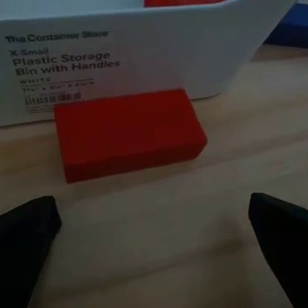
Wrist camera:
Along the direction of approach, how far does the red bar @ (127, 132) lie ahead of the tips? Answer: 1.1 centimeters
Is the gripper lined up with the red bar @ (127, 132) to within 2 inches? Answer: yes
